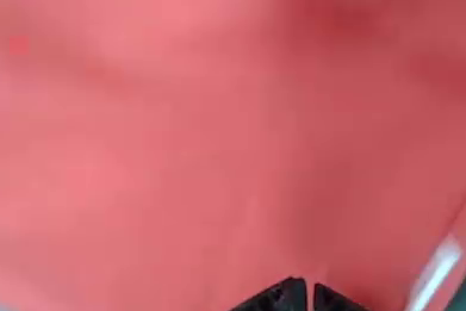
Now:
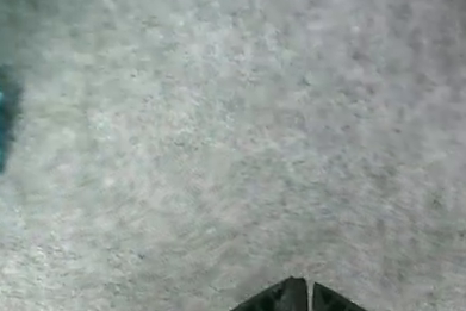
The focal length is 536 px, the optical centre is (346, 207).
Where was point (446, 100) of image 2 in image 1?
out of view
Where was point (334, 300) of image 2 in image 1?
on the gripper
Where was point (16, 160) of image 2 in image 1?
out of view
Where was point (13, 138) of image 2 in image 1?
out of view
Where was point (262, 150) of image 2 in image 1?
out of view
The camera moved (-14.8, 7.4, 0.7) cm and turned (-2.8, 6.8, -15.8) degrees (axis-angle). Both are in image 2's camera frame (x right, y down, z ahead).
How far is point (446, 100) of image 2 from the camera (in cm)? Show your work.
Same point in image 1: out of view, so can't triangulate
Depth ≈ 18.9 cm
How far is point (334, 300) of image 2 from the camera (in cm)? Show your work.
Same point in image 1: it moves with the camera, so can't triangulate
Depth ≈ 12.5 cm
